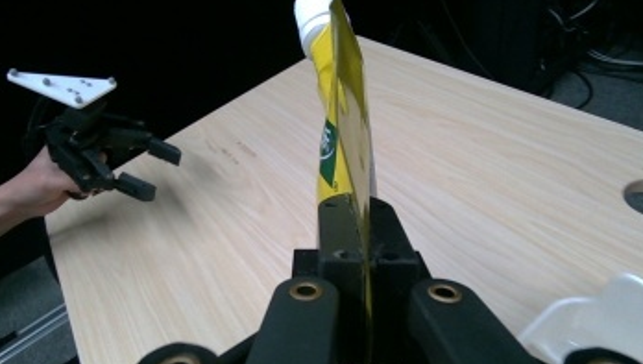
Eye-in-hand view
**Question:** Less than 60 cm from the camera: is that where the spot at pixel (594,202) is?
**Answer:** Yes

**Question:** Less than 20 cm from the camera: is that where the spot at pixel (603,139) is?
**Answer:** No

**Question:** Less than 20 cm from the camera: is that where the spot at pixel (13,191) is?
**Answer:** No

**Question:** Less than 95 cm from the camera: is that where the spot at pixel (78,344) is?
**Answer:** Yes

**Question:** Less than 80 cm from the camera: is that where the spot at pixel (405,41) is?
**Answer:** No

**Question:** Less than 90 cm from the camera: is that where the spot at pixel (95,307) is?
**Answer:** Yes

